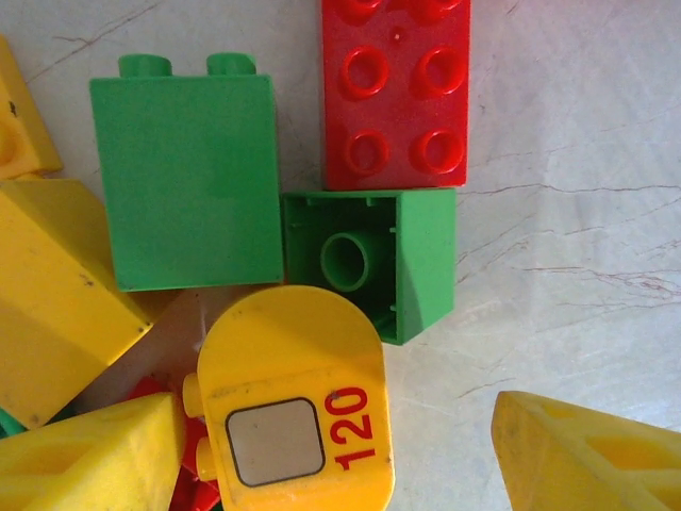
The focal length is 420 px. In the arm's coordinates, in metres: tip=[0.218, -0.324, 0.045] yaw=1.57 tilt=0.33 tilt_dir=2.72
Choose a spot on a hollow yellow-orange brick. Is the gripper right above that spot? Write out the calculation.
Hollow yellow-orange brick: at (67, 322)
Where the gripper would land: (337, 415)
Gap right in the image ≈ -0.052 m
Gap up in the image ≈ 0.025 m
Image right, in the arm's axes = (cos(yaw), sin(yaw)) = (cos(1.57), sin(1.57)) = (0.001, 1.000)
Image up, in the arm's axes = (-sin(yaw), cos(yaw)) = (-1.000, 0.001)
Move = gap right × image right + gap up × image up = -0.052 × (0.001, 1.000) + 0.025 × (-1.000, 0.001) = (-0.025, -0.052) m
Target = tip + move = (0.218, -0.324) + (-0.025, -0.052) = (0.193, -0.376) m
Length of the move = √((-0.025)² + (-0.052)²) = 0.058 m
Lined up (within 0.02 m)? 0.058 ≥ 0.02, so no
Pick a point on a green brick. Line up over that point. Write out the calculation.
Green brick: at (375, 247)
Where the gripper would land: (337, 415)
Gap right in the image ≈ 0.008 m
Gap up in the image ≈ 0.037 m
Image right, in the arm's axes = (cos(yaw), sin(yaw)) = (cos(1.57), sin(1.57)) = (0.001, 1.000)
Image up, in the arm's axes = (-sin(yaw), cos(yaw)) = (-1.000, 0.001)
Move = gap right × image right + gap up × image up = 0.008 × (0.001, 1.000) + 0.037 × (-1.000, 0.001) = (-0.037, 0.008) m
Target = tip + move = (0.218, -0.324) + (-0.037, 0.008) = (0.181, -0.316) m
Length of the move = √((-0.037)² + 0.008²) = 0.038 m
Lined up already (within 0.02 m)? 0.038 ≥ 0.02, so no
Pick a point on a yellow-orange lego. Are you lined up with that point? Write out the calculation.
Yellow-orange lego: at (287, 388)
Where the gripper would land: (337, 415)
Gap right in the image ≈ -0.011 m
Gap up in the image ≈ 0.010 m
Image right, in the arm's axes = (cos(yaw), sin(yaw)) = (cos(1.57), sin(1.57)) = (0.001, 1.000)
Image up, in the arm's axes = (-sin(yaw), cos(yaw)) = (-1.000, 0.001)
Move = gap right × image right + gap up × image up = -0.011 × (0.001, 1.000) + 0.010 × (-1.000, 0.001) = (-0.010, -0.011) m
Target = tip + move = (0.218, -0.324) + (-0.010, -0.011) = (0.208, -0.335) m
Length of the move = √((-0.010)² + (-0.011)²) = 0.015 m
Lined up (within 0.02 m)? 0.015 < 0.02, so yes
